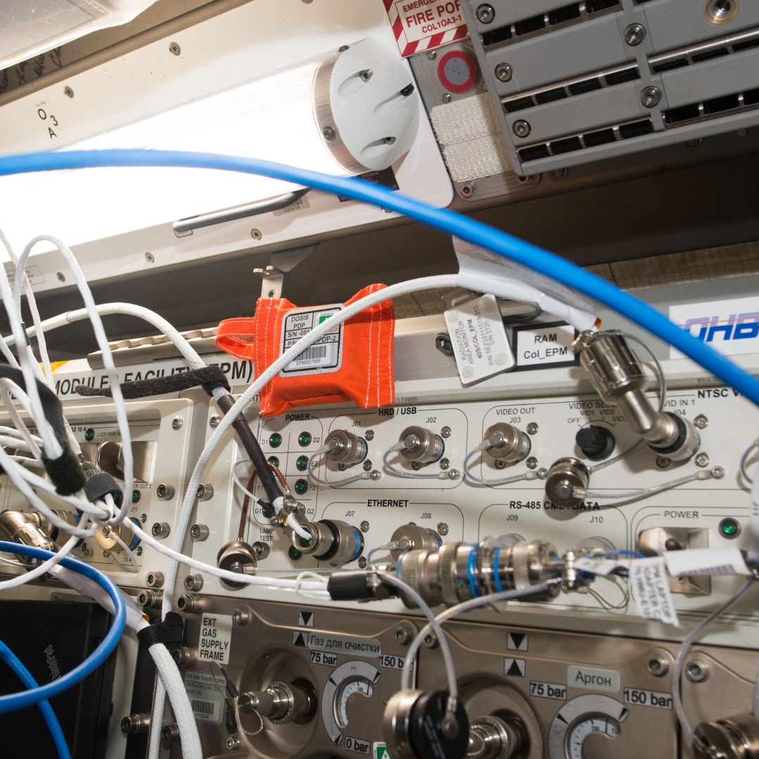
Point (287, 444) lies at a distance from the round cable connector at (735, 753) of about 35.0 centimetres.
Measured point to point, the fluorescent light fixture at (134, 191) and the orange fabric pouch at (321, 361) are 22.4 centimetres apart.
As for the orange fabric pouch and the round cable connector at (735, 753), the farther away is the orange fabric pouch.
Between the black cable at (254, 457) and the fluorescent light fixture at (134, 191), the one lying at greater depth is the fluorescent light fixture.
